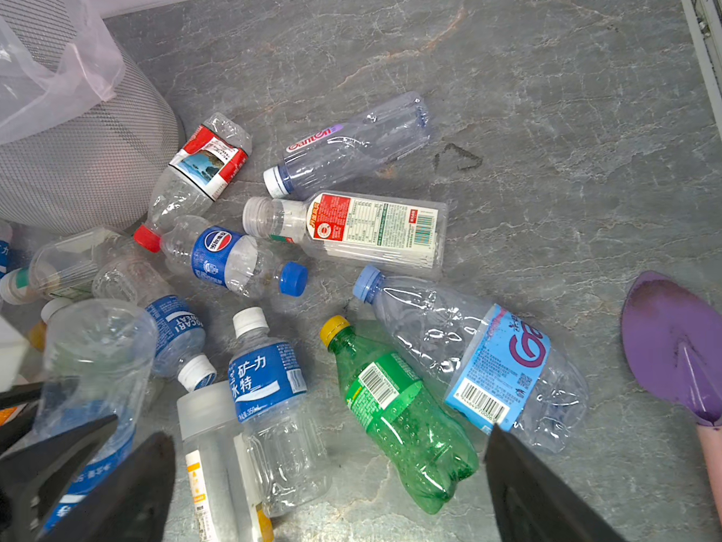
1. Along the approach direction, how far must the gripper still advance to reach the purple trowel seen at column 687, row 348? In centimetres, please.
about 15.1cm
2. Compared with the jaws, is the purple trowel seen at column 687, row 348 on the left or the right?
right
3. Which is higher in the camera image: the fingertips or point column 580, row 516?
the fingertips
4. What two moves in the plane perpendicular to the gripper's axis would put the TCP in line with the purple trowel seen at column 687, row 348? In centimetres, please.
right 27.6cm and down 10.4cm
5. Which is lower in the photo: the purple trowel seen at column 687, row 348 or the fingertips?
the fingertips
